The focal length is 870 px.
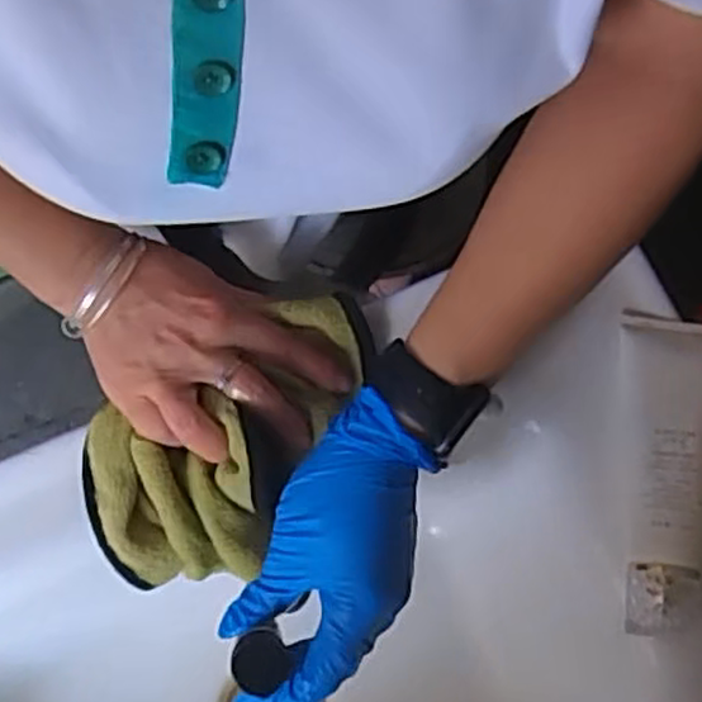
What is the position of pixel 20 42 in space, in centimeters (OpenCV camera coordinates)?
(-9.7, -9.1, 25.7)

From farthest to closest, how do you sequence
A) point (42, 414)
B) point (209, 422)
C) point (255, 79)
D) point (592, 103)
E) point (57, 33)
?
point (42, 414) → point (209, 422) → point (592, 103) → point (255, 79) → point (57, 33)

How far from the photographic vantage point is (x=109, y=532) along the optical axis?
43.5 cm

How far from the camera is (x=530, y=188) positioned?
1.276ft

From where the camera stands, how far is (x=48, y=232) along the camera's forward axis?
1.389 ft

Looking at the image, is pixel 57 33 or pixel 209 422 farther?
pixel 209 422

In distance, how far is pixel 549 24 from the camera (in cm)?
28.6

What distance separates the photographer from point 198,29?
26.6cm

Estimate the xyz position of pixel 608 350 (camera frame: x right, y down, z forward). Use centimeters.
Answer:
(14.4, 0.0, 49.0)

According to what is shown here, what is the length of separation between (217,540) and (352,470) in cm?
10.3

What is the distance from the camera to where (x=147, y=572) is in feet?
1.453

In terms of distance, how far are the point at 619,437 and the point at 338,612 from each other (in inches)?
7.57

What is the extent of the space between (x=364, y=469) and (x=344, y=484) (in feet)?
0.037

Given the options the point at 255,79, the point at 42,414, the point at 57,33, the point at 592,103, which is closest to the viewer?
the point at 57,33

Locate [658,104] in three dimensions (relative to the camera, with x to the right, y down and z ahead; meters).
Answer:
(0.129, -0.104, 0.368)

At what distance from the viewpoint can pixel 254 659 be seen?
386mm

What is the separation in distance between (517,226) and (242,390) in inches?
6.02

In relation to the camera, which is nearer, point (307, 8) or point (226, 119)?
point (307, 8)

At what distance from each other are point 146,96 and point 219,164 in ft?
0.115

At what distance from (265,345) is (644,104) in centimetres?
21.3

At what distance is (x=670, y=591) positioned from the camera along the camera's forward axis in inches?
17.11

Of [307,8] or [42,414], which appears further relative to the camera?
[42,414]

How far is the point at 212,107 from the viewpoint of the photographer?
0.941 ft
